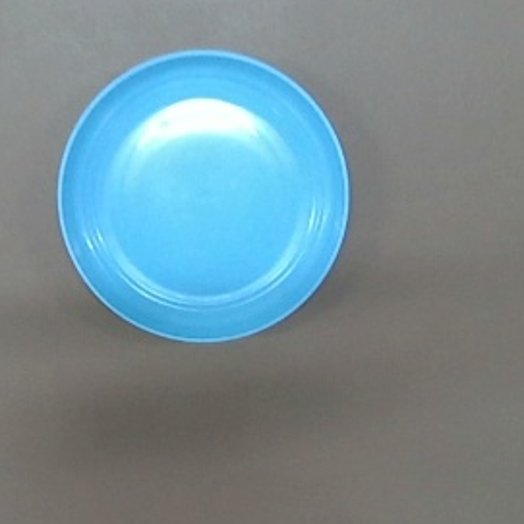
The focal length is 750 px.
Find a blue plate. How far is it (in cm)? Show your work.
Pixel: (203, 174)
Endpoints: (58, 196), (349, 196)
Span in the image = 349 − 58 = 291 px
Physical span ≈ 19.6 cm
Depth = focal length × physical span / span in the image = 750 × 19.6 / 291 = 50.5 cm
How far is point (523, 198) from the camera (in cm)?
53.1
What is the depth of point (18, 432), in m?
0.56
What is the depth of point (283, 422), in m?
0.56
